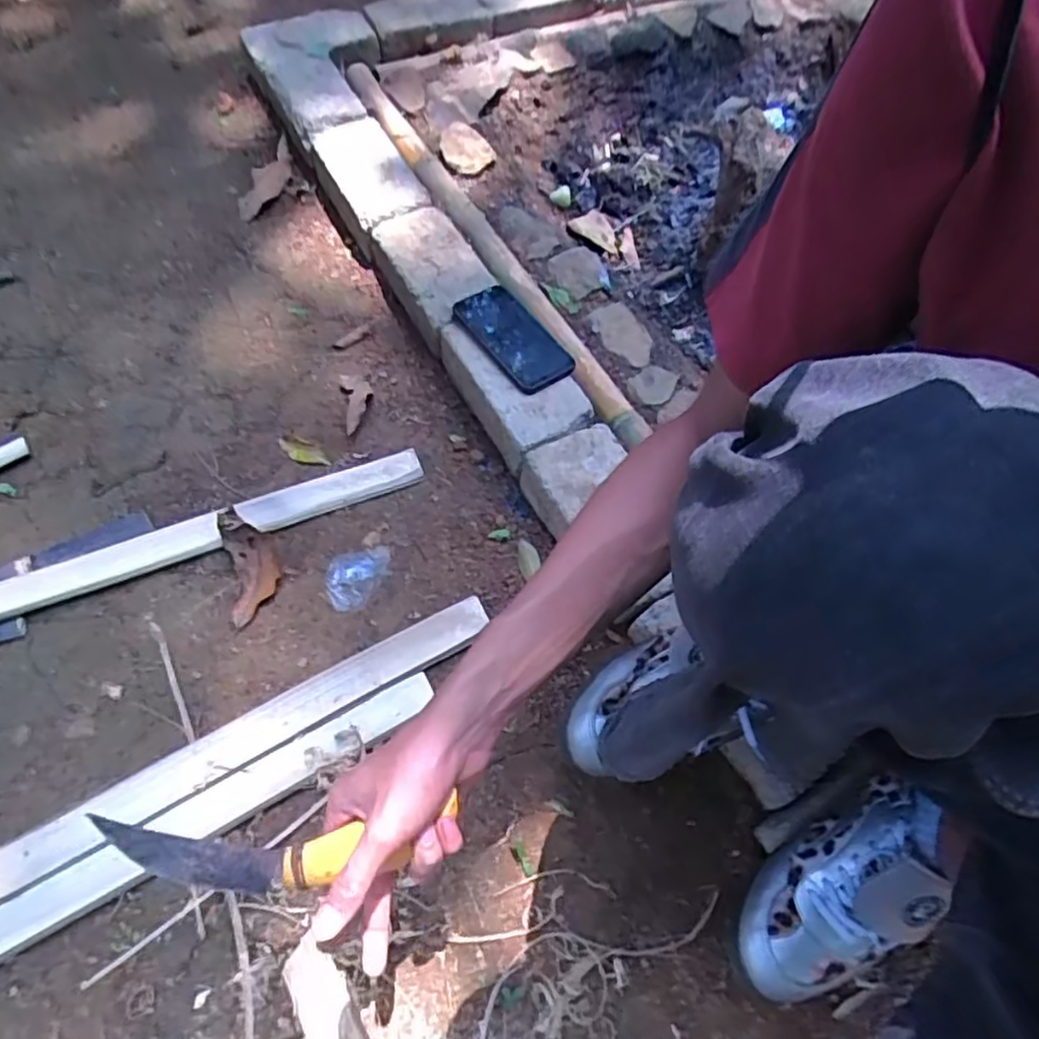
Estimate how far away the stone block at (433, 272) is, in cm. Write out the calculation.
Edges: (431, 206), (438, 356)
Actual size: about 20.4 cm
Apparent size = sqrt((438 - 431)^2 + (356 - 206)^2) = 150 px
Focal length: about 670 px
Depth = focal length * actual size / apparent size = 670 * 20.4 / 150 = 91.1 cm
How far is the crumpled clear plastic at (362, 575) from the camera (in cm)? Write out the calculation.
Edges: (358, 551), (358, 611)
Actual size: about 6.6 cm
Apparent size = 611 - 551 = 60 px
Depth = focal length * actual size / apparent size = 670 * 6.6 / 60 = 73.7 cm
